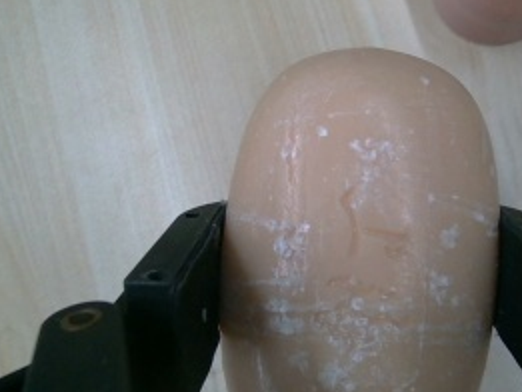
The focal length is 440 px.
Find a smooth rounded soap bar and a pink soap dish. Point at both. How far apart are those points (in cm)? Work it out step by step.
Smooth rounded soap bar: pixel (357, 283), depth ~ 7.3 cm
Pink soap dish: pixel (505, 1), depth ~ 13.2 cm
Gap across the image ~ 9.1 cm
Depth gap = 13.2 - 7.3 = 5.9 cm
Total distance = sqrt(gap across the image**2 + depth gap**2) = sqrt(9.1**2 + 5.9**2) = 10.8 cm
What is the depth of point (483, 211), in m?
0.082
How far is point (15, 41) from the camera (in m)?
0.167
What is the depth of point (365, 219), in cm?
7.5
